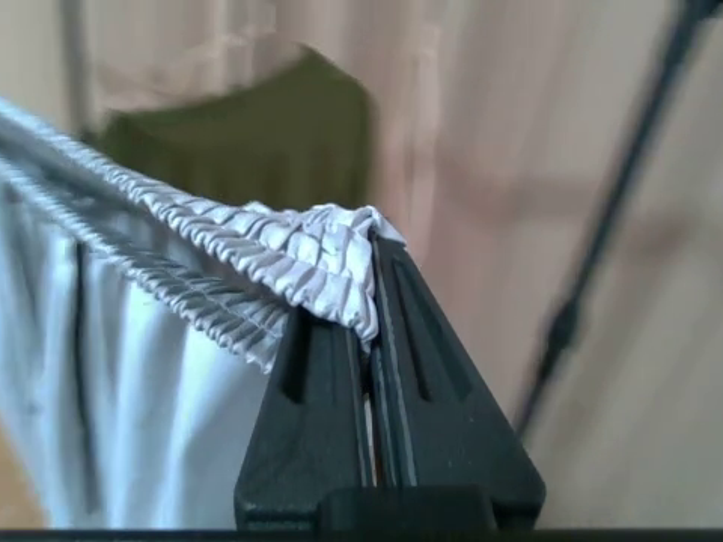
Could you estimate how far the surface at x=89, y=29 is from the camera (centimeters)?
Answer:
83.2 cm.
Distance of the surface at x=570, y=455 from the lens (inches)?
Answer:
38.6 in.
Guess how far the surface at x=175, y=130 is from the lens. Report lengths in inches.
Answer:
22.5 in.
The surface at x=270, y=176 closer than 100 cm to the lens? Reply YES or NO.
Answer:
YES.
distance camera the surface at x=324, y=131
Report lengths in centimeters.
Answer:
79.4 cm.
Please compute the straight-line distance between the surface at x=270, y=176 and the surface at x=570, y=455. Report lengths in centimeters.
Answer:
78.1 cm.
